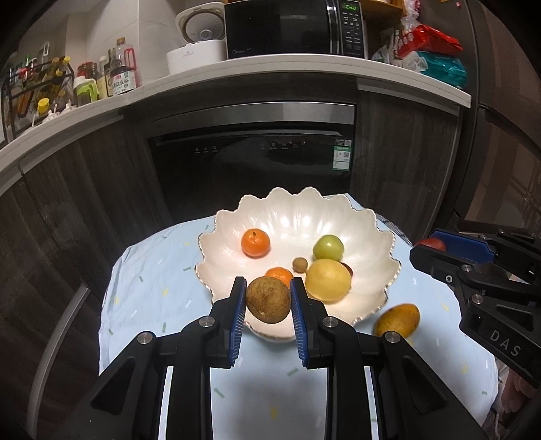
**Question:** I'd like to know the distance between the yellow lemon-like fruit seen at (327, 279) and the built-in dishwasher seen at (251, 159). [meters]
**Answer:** It comes to 0.399 meters.

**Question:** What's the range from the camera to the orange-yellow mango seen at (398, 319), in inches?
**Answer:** I'd say 8.0 inches.

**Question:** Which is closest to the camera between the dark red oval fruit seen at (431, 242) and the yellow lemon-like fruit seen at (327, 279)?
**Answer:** The dark red oval fruit is nearer.

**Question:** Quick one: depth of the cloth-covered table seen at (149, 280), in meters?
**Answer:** That's 0.312 meters.

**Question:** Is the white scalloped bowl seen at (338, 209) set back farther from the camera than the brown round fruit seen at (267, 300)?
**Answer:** yes

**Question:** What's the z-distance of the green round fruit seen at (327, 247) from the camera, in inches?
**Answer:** 11.4 inches, roughly.

